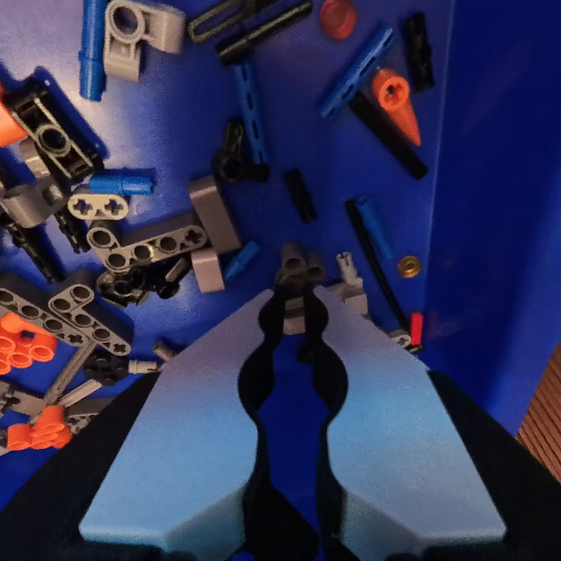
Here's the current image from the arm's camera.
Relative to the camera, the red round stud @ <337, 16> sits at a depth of 10.5 centimetres.
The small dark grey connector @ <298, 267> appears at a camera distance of 13.6 centimetres.
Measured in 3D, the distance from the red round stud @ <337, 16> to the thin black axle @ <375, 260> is 7.0 centimetres.
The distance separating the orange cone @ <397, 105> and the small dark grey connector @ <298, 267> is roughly 5.2 centimetres.
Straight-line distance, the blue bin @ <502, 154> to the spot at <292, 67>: 5.4 centimetres.
